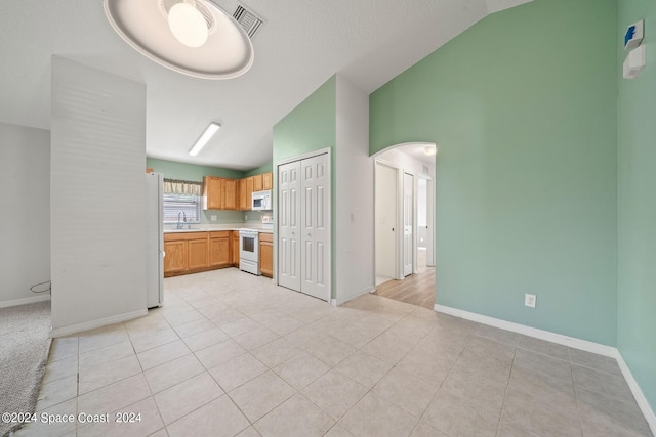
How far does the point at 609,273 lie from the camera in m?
2.15

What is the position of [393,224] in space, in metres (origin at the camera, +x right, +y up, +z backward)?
(1.26, -0.12, -4.62)

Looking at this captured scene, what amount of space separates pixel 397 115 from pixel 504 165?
1561 mm

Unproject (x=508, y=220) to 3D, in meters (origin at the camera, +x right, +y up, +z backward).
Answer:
(1.97, -0.02, -2.61)

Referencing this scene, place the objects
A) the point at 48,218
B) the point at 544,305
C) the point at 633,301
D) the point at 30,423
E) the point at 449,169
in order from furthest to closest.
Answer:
the point at 48,218
the point at 449,169
the point at 544,305
the point at 633,301
the point at 30,423

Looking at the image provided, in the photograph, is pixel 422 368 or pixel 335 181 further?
pixel 335 181

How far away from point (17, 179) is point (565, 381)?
656cm

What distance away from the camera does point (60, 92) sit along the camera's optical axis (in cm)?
243

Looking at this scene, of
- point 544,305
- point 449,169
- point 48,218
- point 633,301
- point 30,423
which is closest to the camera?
point 30,423

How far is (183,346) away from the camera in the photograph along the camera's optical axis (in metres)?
2.26

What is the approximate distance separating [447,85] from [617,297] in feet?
9.03

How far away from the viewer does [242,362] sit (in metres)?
2.01

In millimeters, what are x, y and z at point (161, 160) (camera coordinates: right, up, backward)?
(-3689, 1294, -5305)

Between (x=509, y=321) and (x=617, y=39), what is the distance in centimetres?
281

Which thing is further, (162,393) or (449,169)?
(449,169)

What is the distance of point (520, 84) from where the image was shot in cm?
255

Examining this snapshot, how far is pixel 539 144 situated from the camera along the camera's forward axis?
2.44 m

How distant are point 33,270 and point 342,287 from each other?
14.8 ft

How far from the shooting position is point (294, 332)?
254cm

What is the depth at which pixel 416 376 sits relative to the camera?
1848mm

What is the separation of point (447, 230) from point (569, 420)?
1907 mm

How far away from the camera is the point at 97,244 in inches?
104

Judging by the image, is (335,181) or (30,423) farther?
(335,181)
